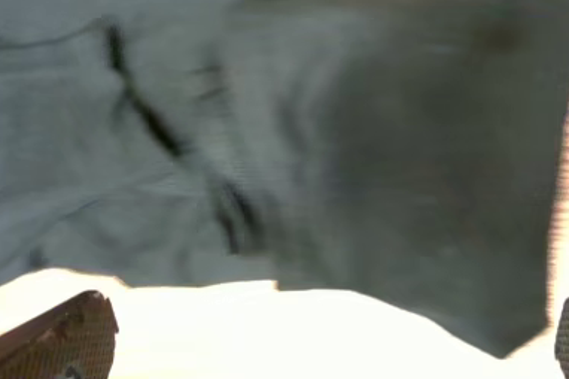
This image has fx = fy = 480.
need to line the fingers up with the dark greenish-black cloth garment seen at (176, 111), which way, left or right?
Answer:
Left.
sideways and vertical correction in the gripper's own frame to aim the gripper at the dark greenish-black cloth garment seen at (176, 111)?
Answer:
8.7 cm to the left, 2.3 cm down.
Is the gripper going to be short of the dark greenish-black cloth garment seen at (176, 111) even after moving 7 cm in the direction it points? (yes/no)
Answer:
Yes.
